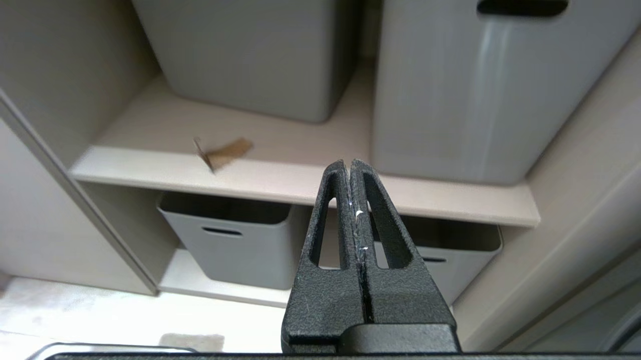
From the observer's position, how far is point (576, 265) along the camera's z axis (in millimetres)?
453

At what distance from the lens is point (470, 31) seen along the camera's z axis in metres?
0.317

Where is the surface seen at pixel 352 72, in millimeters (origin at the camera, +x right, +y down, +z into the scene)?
(66, -237, 698)

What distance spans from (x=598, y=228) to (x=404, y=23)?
345 mm

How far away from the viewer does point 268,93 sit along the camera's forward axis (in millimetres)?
555

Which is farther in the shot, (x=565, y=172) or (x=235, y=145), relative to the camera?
(x=235, y=145)

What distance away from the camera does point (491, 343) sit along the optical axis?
0.703 meters

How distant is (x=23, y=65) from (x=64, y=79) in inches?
2.39

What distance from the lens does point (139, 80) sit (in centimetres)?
64.5

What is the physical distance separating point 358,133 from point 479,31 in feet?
0.917

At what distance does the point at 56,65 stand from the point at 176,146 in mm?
194

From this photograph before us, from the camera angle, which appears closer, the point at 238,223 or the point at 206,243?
the point at 238,223

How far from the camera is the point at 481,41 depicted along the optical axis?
324 millimetres

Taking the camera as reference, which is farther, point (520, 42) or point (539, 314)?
point (539, 314)

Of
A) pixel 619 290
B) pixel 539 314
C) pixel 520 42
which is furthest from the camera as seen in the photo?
pixel 539 314

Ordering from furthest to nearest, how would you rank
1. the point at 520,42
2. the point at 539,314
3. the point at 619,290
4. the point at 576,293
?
the point at 539,314, the point at 576,293, the point at 619,290, the point at 520,42

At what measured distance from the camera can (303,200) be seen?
0.481 metres

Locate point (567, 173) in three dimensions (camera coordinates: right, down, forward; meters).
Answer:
(0.319, -0.011, 0.416)

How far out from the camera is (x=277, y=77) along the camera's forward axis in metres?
0.526

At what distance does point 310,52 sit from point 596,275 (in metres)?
0.520

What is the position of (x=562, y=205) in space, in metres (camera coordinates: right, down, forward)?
(0.321, 0.031, 0.428)

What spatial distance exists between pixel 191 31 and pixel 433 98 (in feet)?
1.259

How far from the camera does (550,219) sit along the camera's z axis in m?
0.452
